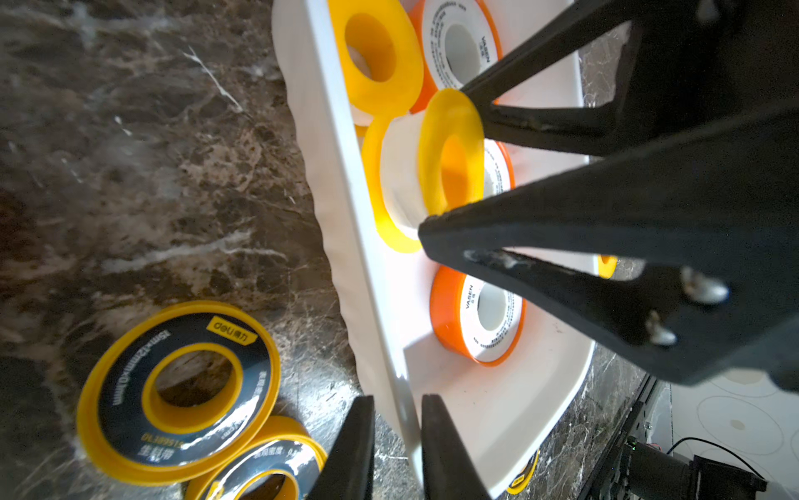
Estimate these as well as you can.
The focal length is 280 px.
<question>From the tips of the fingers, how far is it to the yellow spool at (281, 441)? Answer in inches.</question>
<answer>2.2</answer>
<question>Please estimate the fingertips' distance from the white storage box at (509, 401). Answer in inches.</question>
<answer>3.7</answer>
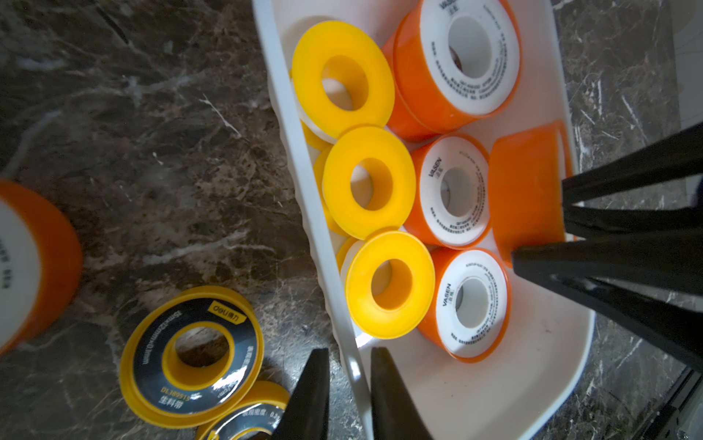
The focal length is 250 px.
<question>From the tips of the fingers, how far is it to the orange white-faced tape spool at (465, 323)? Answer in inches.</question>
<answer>4.3</answer>
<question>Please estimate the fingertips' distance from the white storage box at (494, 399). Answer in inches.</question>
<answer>4.3</answer>
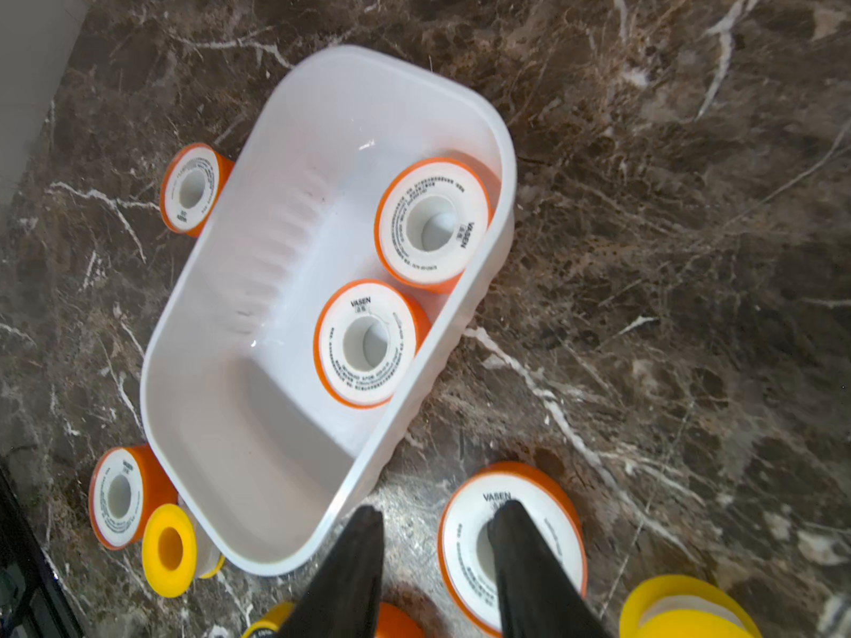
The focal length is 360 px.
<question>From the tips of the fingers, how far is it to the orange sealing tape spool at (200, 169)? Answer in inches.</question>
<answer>12.8</answer>
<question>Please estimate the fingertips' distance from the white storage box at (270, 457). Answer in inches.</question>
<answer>7.8</answer>
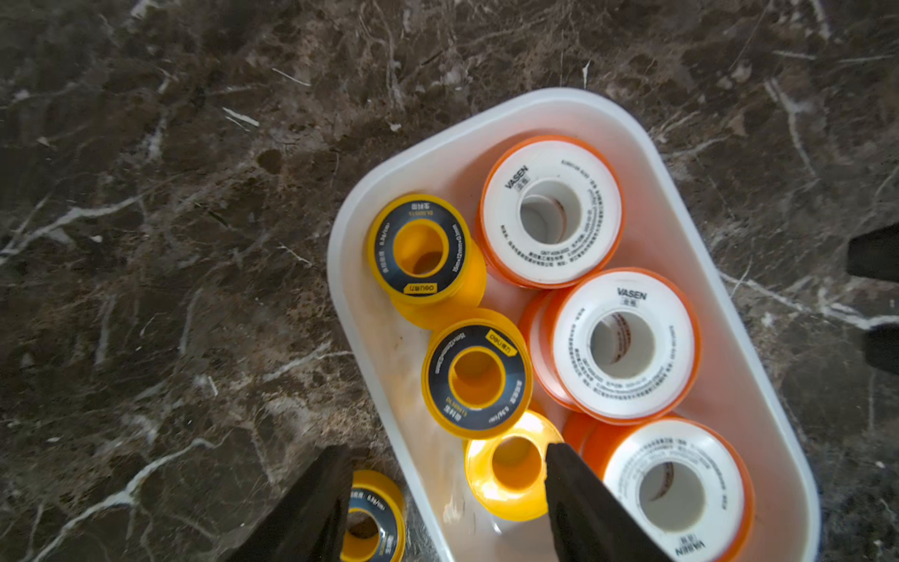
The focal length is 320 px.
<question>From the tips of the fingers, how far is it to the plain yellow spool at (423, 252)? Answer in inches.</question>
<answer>3.9</answer>
